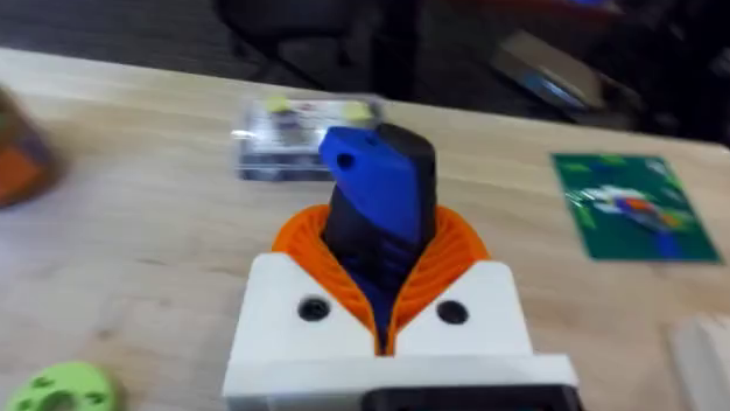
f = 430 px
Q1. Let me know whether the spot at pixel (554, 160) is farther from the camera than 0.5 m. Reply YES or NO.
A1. YES

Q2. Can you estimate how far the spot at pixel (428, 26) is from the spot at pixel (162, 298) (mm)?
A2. About 2413 mm, straight-line.

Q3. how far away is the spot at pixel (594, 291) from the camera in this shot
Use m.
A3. Looks like 0.506 m.

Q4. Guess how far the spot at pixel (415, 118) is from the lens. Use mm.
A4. It's about 704 mm away.

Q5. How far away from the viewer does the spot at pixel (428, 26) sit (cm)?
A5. It's 250.7 cm away.

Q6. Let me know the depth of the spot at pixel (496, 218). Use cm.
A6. Looks like 57.2 cm.

